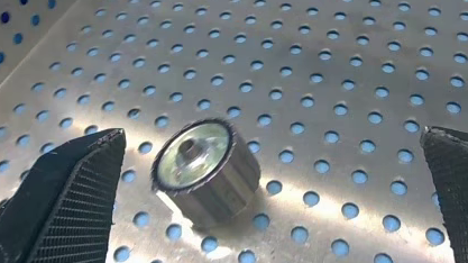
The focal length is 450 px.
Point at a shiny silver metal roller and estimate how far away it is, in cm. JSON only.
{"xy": [207, 170], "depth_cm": 15.8}
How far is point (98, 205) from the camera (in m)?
0.09
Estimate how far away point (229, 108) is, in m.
0.23
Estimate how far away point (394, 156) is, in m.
0.20
